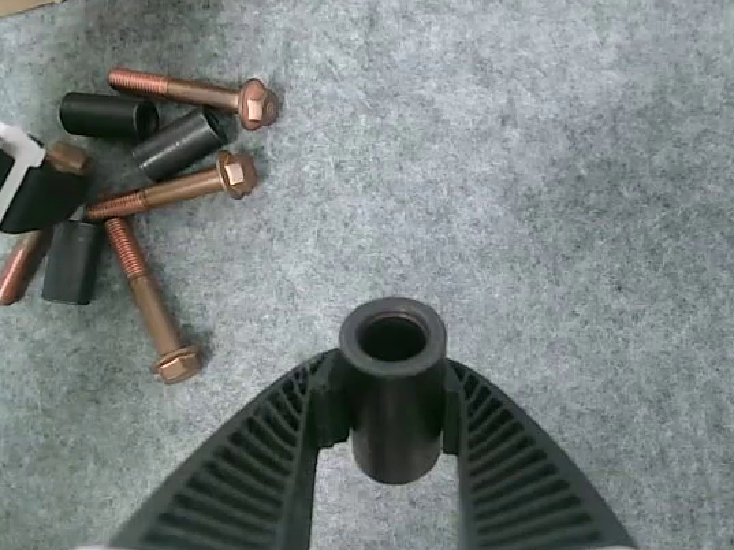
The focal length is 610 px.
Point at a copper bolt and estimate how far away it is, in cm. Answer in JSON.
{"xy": [177, 364], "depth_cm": 24.4}
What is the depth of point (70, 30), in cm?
27.6
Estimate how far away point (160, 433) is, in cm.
25.9
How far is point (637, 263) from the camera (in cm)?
24.6
